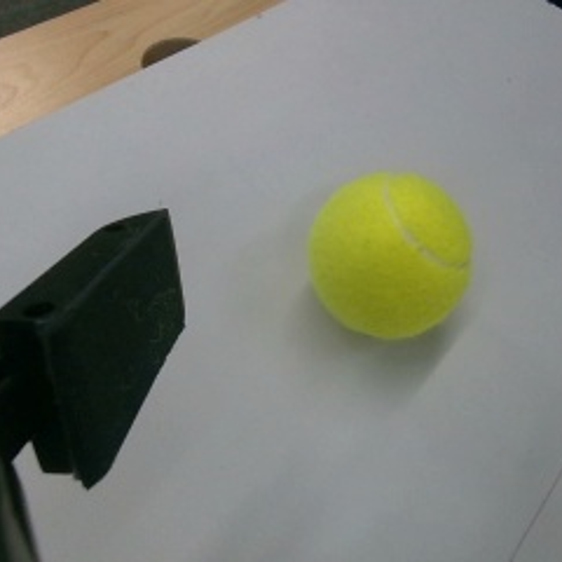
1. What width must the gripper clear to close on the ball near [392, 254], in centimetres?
6.2 cm
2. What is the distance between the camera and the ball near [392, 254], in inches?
7.0 in
